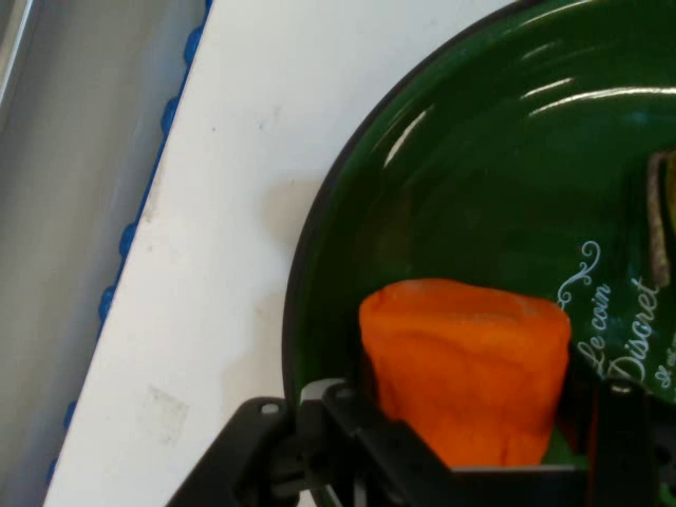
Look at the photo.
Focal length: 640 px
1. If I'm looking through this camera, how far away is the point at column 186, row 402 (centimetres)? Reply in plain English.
It's about 25.4 centimeters away.
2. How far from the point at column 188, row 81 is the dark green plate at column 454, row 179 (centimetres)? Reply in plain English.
Roughly 11.1 centimeters.
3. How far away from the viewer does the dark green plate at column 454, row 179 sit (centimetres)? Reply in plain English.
Depth: 22.2 centimeters.
